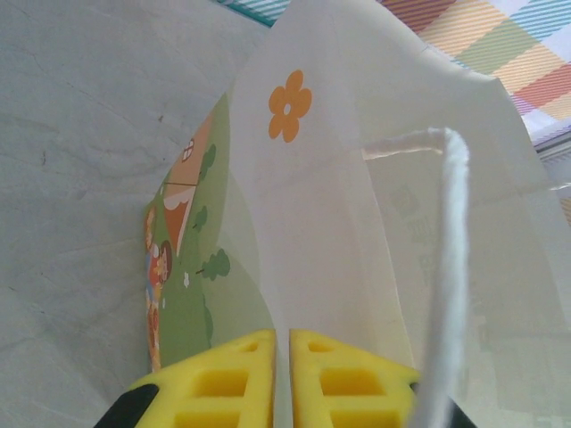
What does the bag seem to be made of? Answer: Paper
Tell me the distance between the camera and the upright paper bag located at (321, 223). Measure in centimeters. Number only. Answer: 11.8
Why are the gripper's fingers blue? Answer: They're yellow, not blue.
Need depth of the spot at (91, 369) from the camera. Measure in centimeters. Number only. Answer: 26.9
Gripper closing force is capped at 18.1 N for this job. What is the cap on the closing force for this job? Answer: The closing force is capped at 18.1 N.
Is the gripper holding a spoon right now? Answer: No, it isn't.
